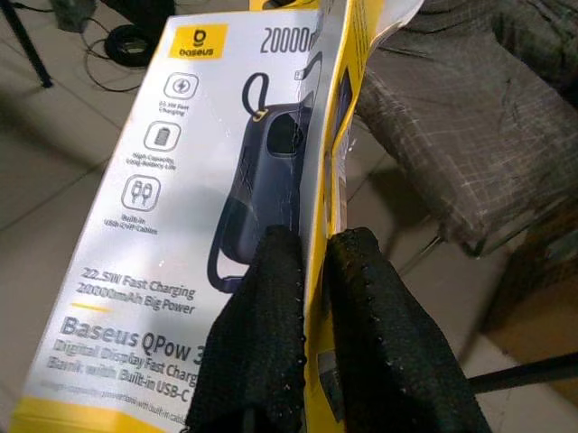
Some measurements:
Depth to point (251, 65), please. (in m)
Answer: It's roughly 0.136 meters from the lens.
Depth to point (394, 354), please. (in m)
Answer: It's roughly 0.060 meters from the lens.
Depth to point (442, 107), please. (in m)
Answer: It's roughly 0.610 meters from the lens.
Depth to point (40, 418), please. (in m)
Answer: It's roughly 0.101 meters from the lens.
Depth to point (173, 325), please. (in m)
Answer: It's roughly 0.107 meters from the lens.
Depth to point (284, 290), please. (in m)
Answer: It's roughly 0.067 meters from the lens.
